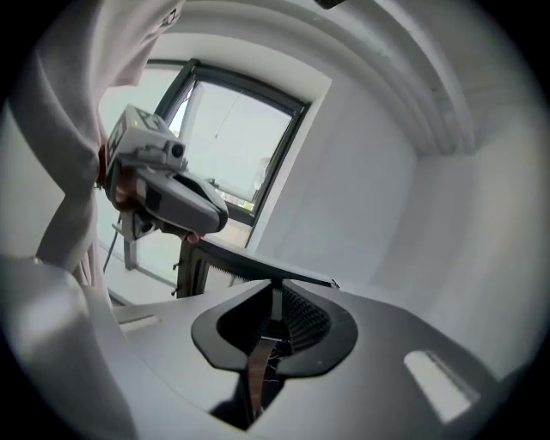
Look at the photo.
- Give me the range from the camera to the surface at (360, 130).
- It's 54.0 cm away.
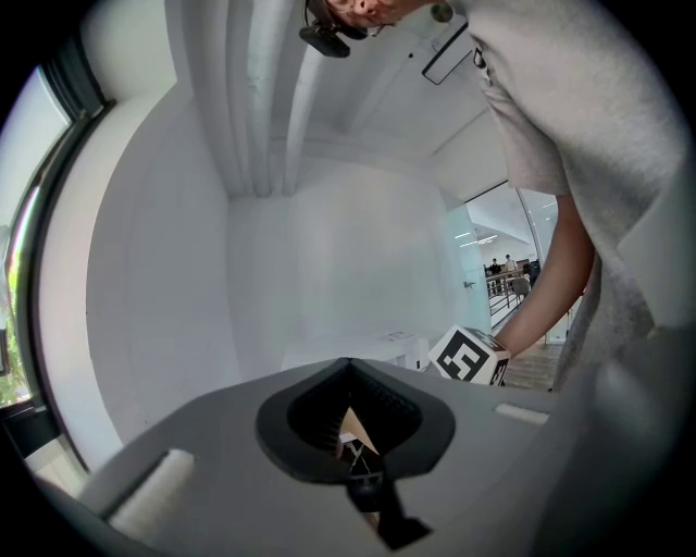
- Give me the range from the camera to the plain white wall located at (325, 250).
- It's 122.0 cm away.
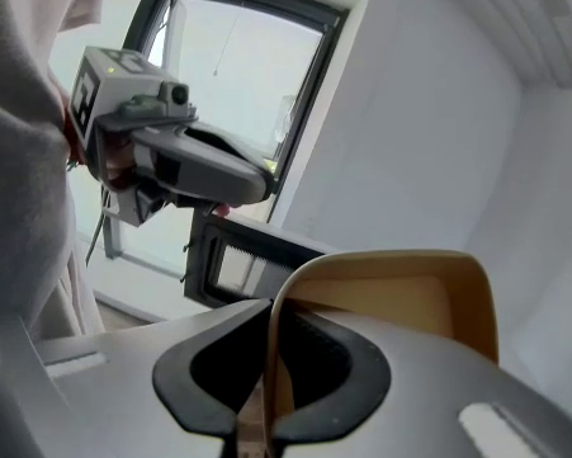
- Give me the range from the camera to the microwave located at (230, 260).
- It's 35.7 cm away.
